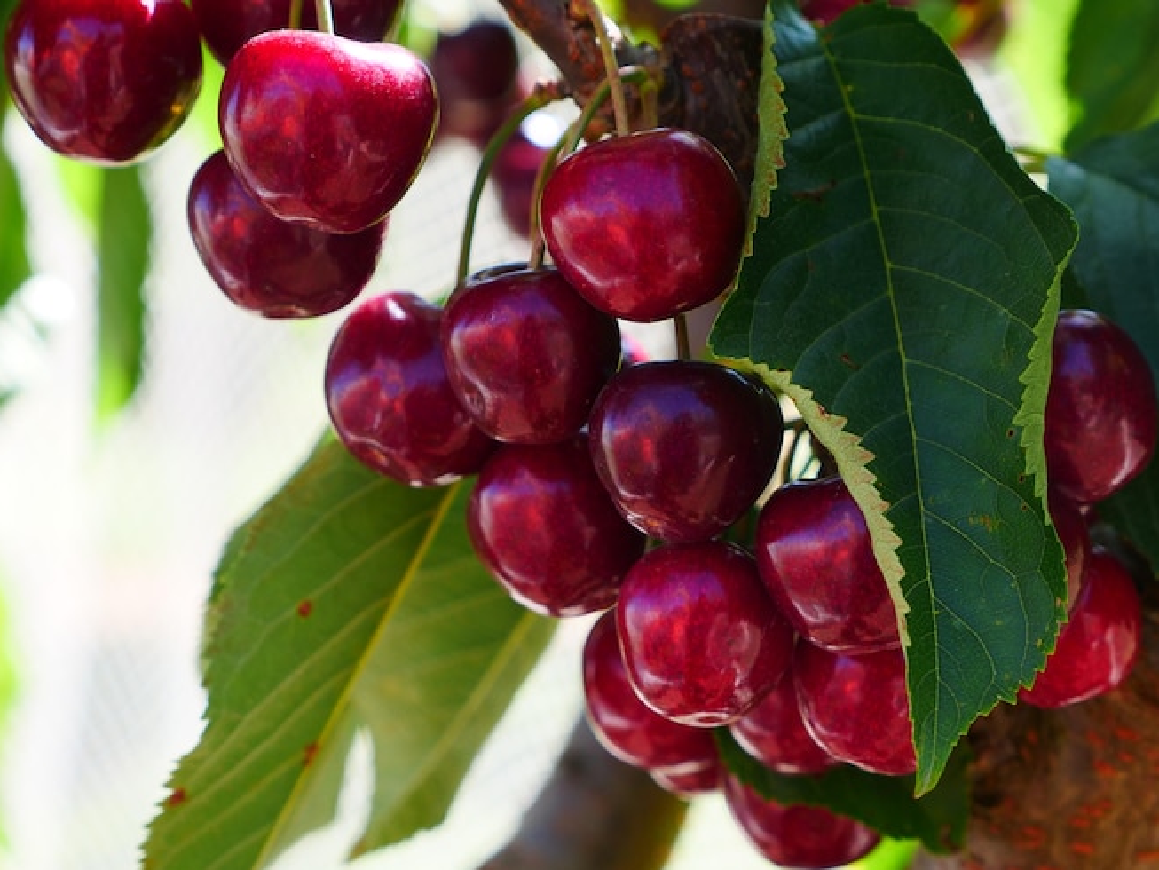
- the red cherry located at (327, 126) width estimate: 2.5cm
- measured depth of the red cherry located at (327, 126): 26.9cm
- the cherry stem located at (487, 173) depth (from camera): 31.2cm
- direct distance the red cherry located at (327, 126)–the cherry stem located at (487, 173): 4.6cm
